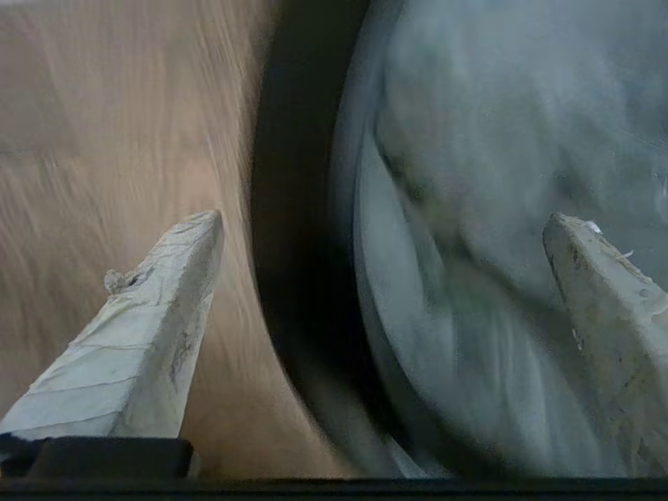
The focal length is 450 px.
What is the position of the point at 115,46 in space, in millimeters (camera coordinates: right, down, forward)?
(-193, -180, 400)

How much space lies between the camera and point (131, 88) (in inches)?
16.27

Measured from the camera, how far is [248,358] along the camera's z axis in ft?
1.71

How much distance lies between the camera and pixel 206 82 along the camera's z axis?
0.40 m

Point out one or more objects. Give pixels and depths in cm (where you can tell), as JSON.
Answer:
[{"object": "trash bag", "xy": [528, 138]}, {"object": "wood-plank floor", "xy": [40, 175], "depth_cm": 45.9}, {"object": "steel bin", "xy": [298, 244]}]

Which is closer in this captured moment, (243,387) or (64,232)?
(64,232)

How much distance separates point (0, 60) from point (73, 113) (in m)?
0.07

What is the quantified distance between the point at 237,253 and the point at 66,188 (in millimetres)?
185

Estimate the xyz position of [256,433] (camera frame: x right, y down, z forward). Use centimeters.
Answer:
(-9.8, 23.1, 56.6)

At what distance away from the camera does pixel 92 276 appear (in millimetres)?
500

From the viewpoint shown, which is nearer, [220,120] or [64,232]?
[220,120]

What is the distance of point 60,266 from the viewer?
50.0 cm

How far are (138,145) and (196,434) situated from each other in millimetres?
368

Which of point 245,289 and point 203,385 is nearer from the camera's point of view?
point 245,289

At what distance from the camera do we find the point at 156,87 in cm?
41.0

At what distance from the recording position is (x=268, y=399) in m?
0.54

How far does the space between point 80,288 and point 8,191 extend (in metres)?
0.12

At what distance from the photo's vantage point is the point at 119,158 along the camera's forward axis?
442 mm
